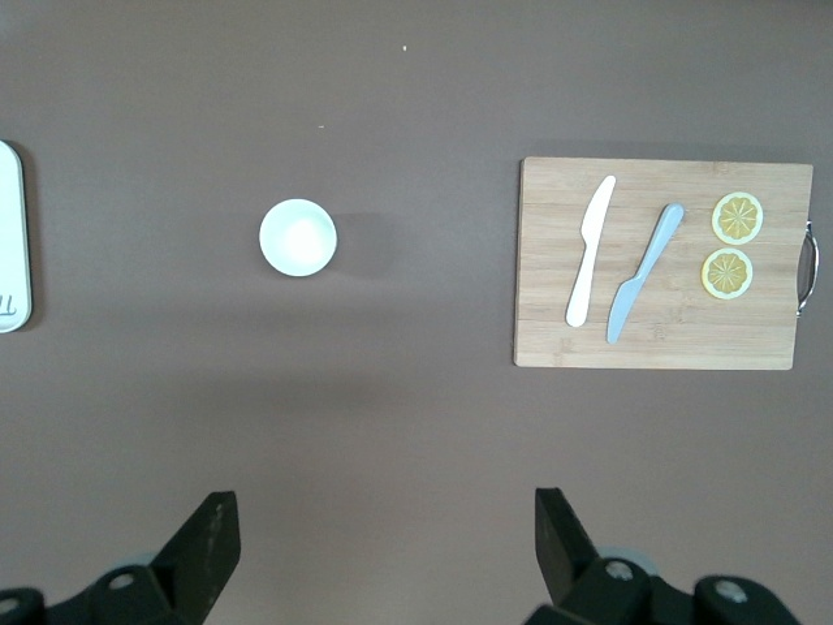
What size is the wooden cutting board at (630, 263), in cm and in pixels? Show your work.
True size ~ 32.5 cm
Opposite edges: (519, 261), (797, 268)
Size in pixels = sqrt((797 - 519)**2 + (268 - 261)**2) = 278 px
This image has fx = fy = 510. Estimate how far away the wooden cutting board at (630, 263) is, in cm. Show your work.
Depth = focal length * true size / size in pixels = 510 * 32.5 / 278 = 59.6 cm
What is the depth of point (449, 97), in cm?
56.6
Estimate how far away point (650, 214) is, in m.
0.571
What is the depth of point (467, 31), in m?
0.558
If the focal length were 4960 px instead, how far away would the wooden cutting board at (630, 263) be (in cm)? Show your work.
Depth = focal length * true size / size in pixels = 4960 * 32.5 / 278 = 579.9 cm
